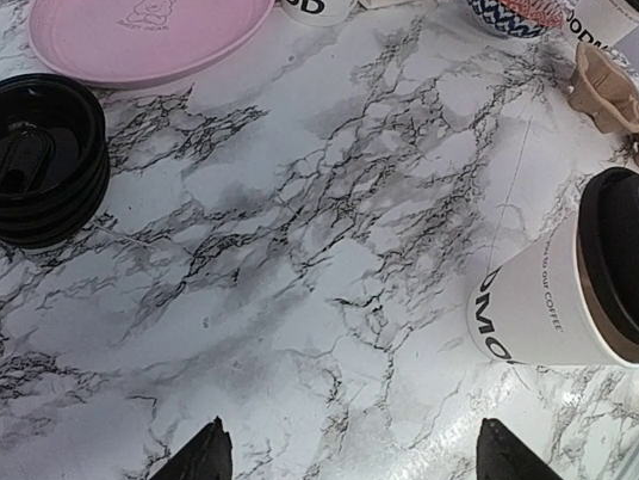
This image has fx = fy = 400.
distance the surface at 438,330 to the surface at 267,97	193 millimeters
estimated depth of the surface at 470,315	239 millimeters
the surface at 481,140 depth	298 millimeters
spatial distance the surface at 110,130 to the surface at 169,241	90 millimeters
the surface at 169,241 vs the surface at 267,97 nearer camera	the surface at 169,241
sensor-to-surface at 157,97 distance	251 millimeters
